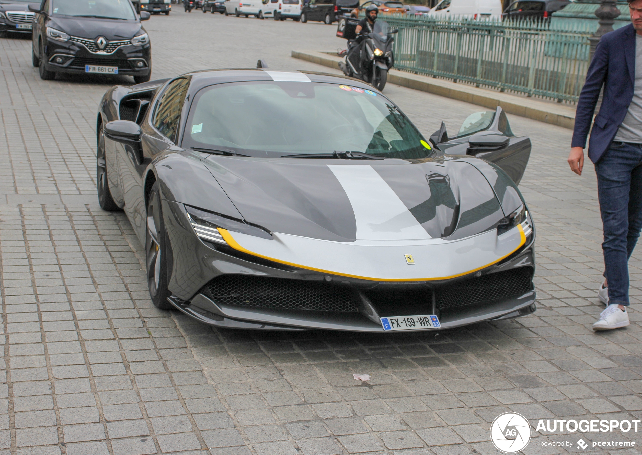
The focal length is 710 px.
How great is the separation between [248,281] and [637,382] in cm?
194

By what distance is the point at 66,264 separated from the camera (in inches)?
187

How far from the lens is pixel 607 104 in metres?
4.09

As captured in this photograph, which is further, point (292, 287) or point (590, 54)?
point (590, 54)

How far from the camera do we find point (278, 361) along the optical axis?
3.46 metres

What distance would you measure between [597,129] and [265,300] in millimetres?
2217

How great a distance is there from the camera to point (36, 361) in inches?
131

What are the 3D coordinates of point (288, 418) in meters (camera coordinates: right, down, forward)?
(-0.13, 0.79, 2.93)

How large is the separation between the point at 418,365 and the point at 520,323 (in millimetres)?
940

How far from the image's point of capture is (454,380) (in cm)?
336

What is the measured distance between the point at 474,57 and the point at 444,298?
13.5m

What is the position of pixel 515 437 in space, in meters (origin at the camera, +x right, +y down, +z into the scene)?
(0.78, 0.85, 2.88)

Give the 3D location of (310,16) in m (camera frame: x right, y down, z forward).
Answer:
(-0.63, -12.38, 41.84)

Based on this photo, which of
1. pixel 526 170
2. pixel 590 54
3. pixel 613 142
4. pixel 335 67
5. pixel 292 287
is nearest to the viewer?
pixel 292 287

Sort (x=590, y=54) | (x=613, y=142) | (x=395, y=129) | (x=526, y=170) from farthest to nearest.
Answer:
1. (x=590, y=54)
2. (x=526, y=170)
3. (x=395, y=129)
4. (x=613, y=142)

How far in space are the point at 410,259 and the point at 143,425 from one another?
141 cm

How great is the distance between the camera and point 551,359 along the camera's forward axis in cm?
366

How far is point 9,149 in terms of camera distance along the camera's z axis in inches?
315

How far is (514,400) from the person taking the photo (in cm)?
319

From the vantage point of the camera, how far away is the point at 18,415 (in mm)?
2844

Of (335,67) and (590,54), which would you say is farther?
(335,67)

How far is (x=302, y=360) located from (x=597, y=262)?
2.91 m
